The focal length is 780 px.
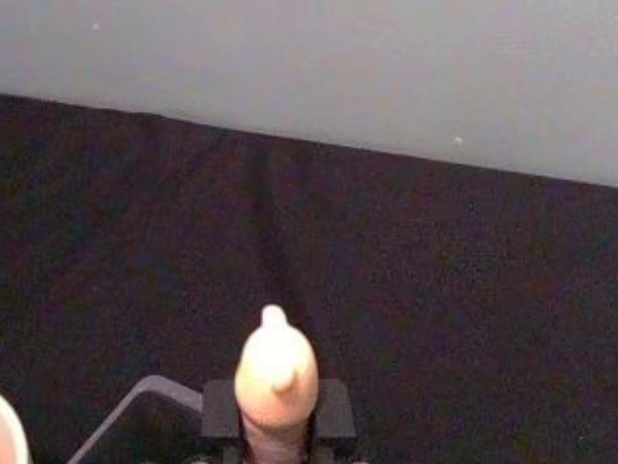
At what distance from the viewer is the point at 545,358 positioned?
0.356m

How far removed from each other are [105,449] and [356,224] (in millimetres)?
260

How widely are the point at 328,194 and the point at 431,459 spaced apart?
18.9 cm

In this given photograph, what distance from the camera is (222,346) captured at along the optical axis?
1.311ft

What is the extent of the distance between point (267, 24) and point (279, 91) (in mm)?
51

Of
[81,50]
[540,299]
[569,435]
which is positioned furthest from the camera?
[81,50]

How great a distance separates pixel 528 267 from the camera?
398 mm

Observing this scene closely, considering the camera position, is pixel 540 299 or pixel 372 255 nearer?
pixel 540 299

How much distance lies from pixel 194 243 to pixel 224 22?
15.3 cm

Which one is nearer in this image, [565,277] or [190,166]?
[565,277]

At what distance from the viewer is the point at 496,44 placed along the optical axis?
0.418 metres

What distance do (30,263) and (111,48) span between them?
0.192 m

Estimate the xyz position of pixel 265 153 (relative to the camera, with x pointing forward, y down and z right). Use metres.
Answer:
(0.525, -0.054, -0.030)

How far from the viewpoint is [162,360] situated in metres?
0.401

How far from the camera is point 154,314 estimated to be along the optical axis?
42.7 centimetres

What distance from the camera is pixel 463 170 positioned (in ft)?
1.525

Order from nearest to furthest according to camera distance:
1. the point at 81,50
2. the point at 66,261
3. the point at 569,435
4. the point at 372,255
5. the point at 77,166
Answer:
1. the point at 569,435
2. the point at 372,255
3. the point at 66,261
4. the point at 77,166
5. the point at 81,50

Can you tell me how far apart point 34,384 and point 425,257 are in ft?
0.709

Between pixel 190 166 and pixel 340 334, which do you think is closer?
pixel 340 334

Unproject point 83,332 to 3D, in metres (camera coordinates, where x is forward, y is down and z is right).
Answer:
(0.430, 0.056, -0.125)

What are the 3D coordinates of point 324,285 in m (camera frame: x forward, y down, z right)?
(0.418, 0.027, 0.008)

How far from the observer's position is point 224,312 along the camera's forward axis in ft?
1.368

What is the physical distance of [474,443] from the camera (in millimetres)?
332
